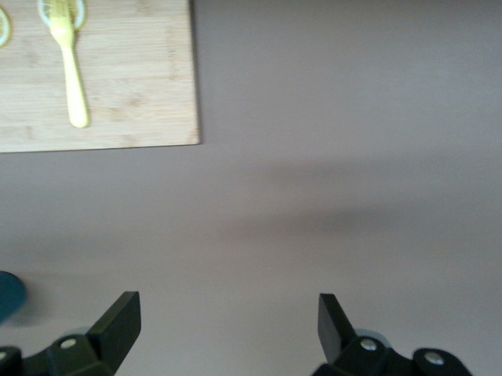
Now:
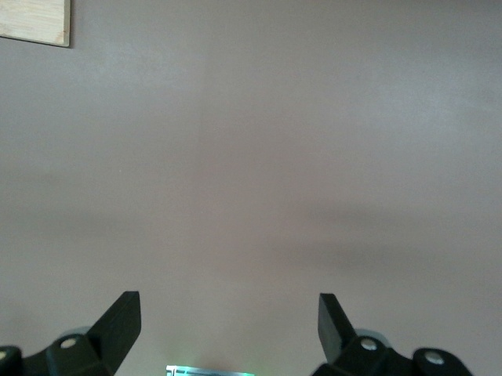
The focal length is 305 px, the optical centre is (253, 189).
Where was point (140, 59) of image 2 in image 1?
[283, 141]
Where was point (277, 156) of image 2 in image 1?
[451, 218]
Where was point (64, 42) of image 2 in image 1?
[197, 140]
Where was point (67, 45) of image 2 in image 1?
[198, 142]
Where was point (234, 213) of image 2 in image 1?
[408, 289]
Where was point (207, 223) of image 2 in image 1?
[377, 306]
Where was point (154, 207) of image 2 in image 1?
[316, 300]
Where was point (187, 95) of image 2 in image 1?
[342, 171]
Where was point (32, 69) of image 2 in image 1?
[162, 176]
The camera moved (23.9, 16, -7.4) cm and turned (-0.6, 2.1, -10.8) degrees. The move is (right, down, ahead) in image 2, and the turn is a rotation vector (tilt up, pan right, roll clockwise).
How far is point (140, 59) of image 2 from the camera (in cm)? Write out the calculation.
Match in image 1: (283, 141)
Lens distortion: small
Without the rotation = (283, 141) rotated by (0.6, -2.1, 10.8) degrees = (281, 143)
Shift in x = 281 − 140 = 141 px
Pixels from centre = 281 − 253 = 28 px
Depth = (focal length × move right − pixels from centre × move ahead) / shift = (305 × 23.9 − 28 × (-7.4)) / 141 = (7289.5 − (-207.2)) / 141 = 7496.7 / 141 = 53.2 cm
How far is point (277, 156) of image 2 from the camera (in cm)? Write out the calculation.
Match in image 1: (451, 218)
Lens distortion: small
Without the rotation = (451, 218) rotated by (0.6, -2.1, 10.8) degrees = (427, 249)
Shift in x = 427 − 277 = 150 px
Pixels from centre = 427 − 253 = 174 px
Depth = (focal length × move right − pixels from centre × move ahead) / shift = (305 × 23.9 − 174 × (-7.4)) / 150 = (7289.5 − (-1287.6)) / 150 = 8577.1 / 150 = 57.2 cm
